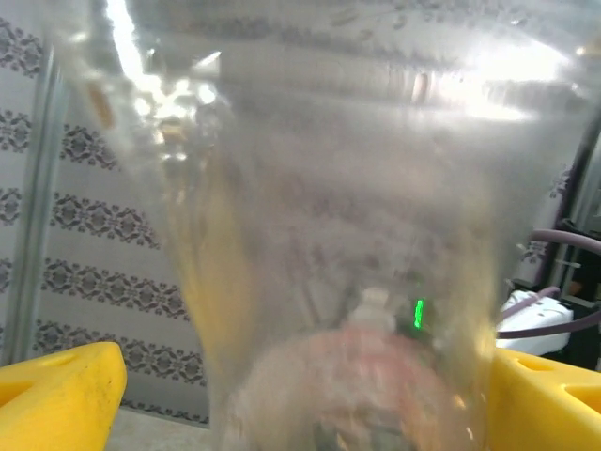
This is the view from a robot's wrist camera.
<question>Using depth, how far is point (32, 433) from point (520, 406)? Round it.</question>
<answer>9 cm.</answer>
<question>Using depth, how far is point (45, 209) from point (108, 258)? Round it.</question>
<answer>15 cm.</answer>
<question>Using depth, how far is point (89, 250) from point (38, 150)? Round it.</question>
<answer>21 cm.</answer>
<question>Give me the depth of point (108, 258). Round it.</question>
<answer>73 cm.</answer>
